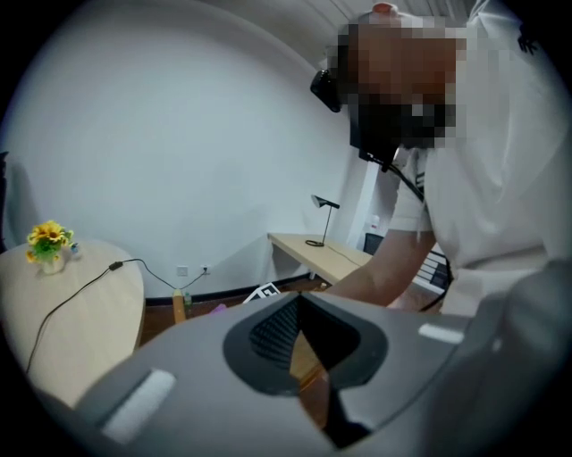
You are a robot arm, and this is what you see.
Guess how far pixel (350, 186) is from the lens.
About 1.83 m.
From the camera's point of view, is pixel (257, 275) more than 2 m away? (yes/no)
No.
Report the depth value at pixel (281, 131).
About 1.03 m.
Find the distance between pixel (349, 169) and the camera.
About 1.77 m.
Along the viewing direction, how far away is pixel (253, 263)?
About 1.25 m.
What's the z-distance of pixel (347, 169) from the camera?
About 1.74 m.
